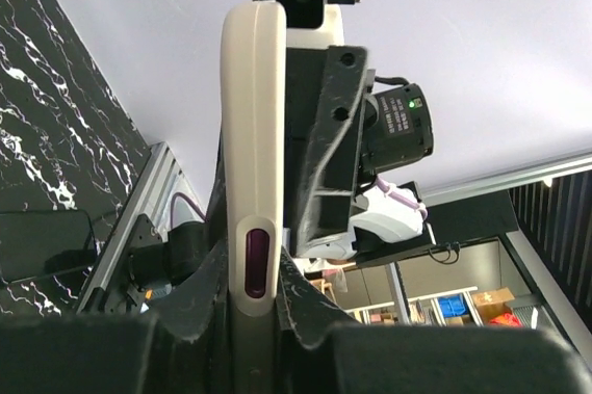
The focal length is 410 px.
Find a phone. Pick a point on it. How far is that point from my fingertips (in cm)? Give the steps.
Where the fingertips would meet: at (255, 250), depth: about 14.9 cm
Phone: at (37, 243), depth: about 44.4 cm
Forward = object depth - fingertip depth = 44.4 - 14.9 = 29.5 cm
Right of the fingertips: about -24.4 cm
Down from the fingertips: about 3.1 cm
Straight-line distance = sqrt(forward^2 + right^2 + down^2) = sqrt(29.5^2 + (-24.4)^2 + 3.1^2) = 38.4 cm
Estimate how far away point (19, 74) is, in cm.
49.0
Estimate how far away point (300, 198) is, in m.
0.171
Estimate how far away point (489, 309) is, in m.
3.767
